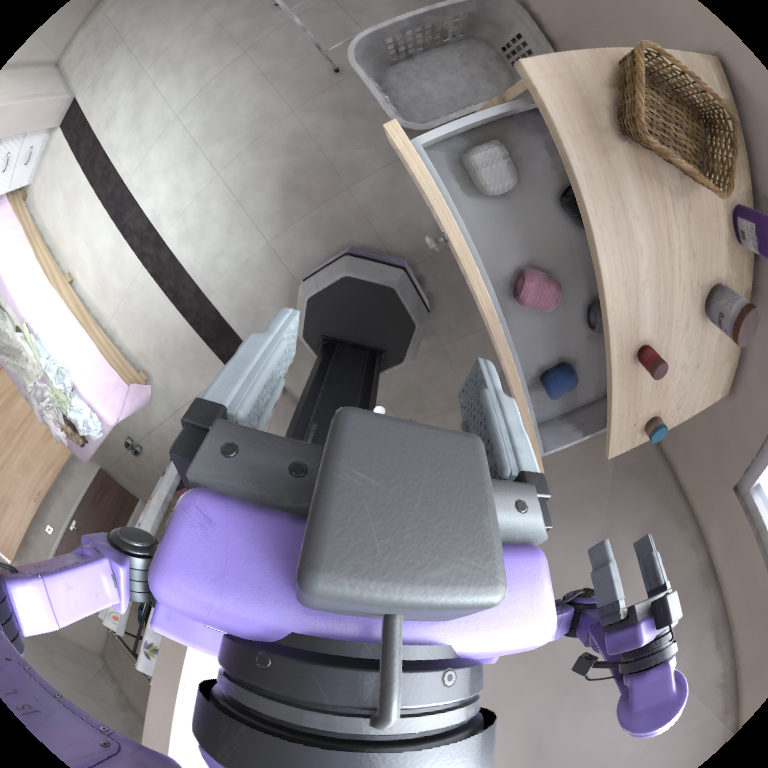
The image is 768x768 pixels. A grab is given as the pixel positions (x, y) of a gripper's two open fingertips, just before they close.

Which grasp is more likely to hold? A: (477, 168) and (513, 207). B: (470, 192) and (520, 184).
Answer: B

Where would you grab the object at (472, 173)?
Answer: [[463, 177], [512, 157]]

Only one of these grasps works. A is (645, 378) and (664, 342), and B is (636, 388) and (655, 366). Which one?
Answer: A

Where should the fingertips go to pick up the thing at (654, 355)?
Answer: [[641, 372], [661, 349]]

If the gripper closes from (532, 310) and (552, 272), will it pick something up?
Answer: No

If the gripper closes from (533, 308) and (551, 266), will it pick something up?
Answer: No

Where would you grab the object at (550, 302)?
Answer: [[526, 309], [545, 267]]

